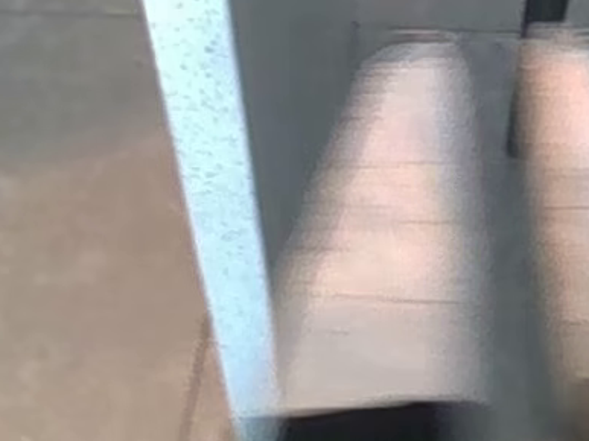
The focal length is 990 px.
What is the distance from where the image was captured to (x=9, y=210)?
101.8 cm

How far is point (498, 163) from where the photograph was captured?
1019 millimetres

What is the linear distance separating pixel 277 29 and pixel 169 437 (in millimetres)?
407

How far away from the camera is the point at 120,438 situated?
2.800ft

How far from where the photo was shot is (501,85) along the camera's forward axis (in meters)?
1.094

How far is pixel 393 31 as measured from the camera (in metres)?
1.176

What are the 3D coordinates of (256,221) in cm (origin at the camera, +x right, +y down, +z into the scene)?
(-2.0, -0.1, 56.3)

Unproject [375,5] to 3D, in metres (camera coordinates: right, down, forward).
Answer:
(0.100, -0.264, 1.196)

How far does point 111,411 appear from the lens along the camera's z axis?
0.870m

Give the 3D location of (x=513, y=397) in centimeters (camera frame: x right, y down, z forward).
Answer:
(18.8, 15.0, 85.1)

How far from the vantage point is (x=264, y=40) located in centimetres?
53.6

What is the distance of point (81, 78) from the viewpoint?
1.137 meters

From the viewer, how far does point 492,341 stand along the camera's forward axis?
0.902m
